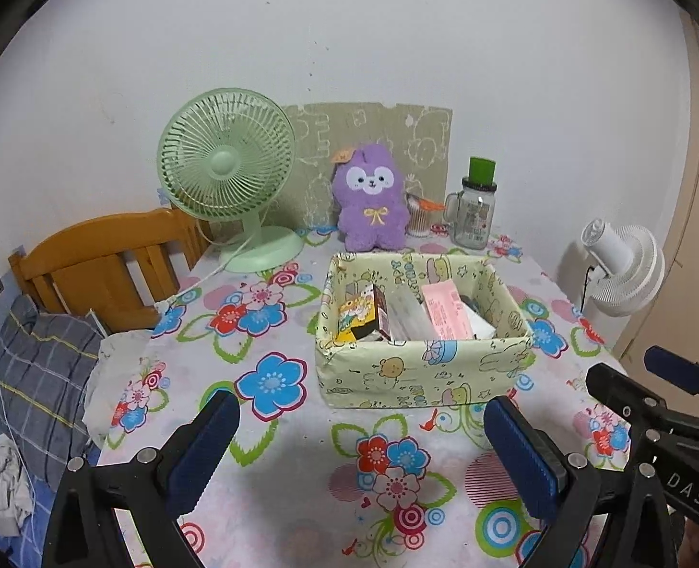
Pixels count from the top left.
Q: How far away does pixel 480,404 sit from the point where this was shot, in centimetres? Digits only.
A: 27.7
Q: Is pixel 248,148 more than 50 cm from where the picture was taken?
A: No.
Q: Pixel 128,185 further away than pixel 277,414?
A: Yes.
